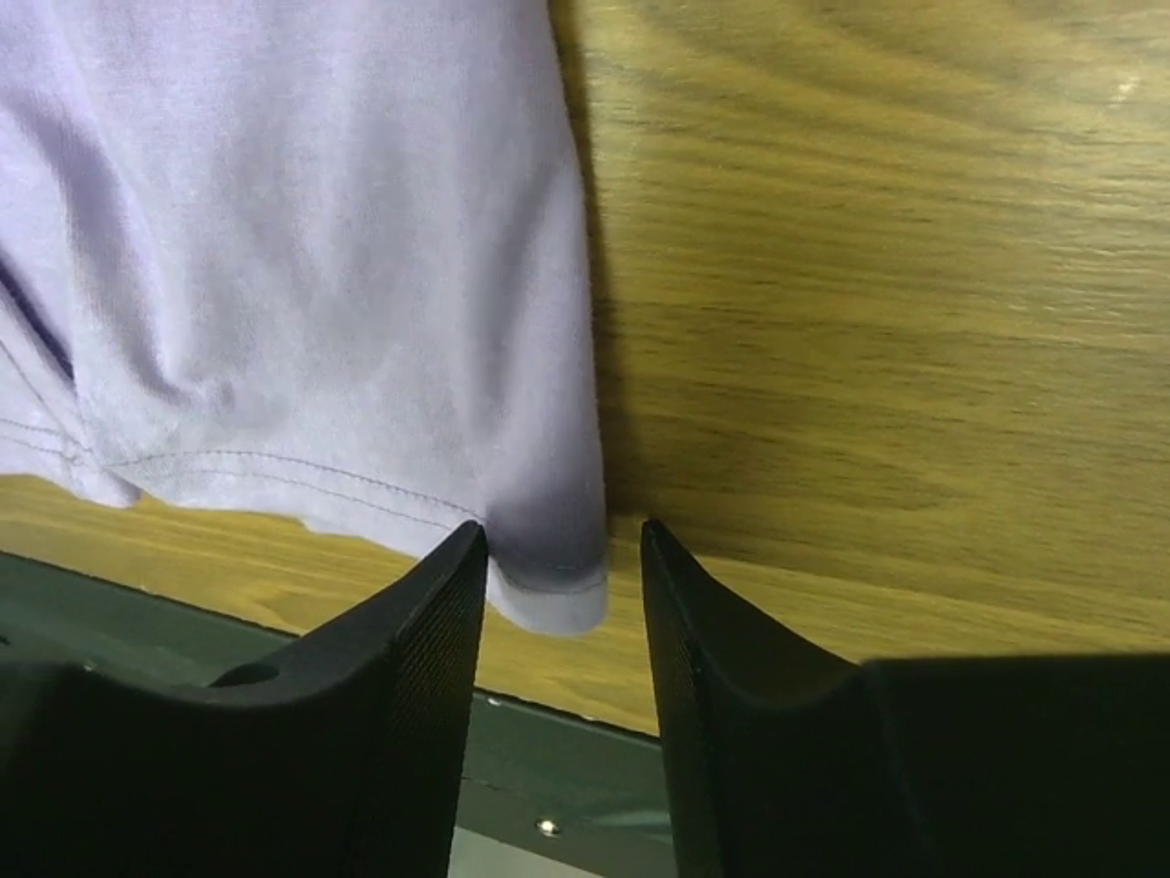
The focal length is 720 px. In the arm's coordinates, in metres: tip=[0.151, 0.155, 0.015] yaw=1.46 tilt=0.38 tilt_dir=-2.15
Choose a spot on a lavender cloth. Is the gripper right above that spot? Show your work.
Lavender cloth: pixel (295, 275)
Spot straight below the gripper: (560, 537)
Gap right in the picture ≈ -0.048 m
Gap up in the picture ≈ 0.052 m
Picture right, in the arm's axes = (cos(yaw), sin(yaw)) = (cos(1.46), sin(1.46)) = (0.111, 0.994)
Picture up, in the arm's axes = (-sin(yaw), cos(yaw)) = (-0.994, 0.111)
Move = gap right × picture right + gap up × picture up = -0.048 × (0.111, 0.994) + 0.052 × (-0.994, 0.111) = (-0.057, -0.042) m
Goal = tip + move = (0.151, 0.155) + (-0.057, -0.042) = (0.094, 0.113) m
Length of the move = √((-0.057)² + (-0.042)²) = 0.071 m
Lined up (within 0.02 m)? 0.071 ≥ 0.02, so no
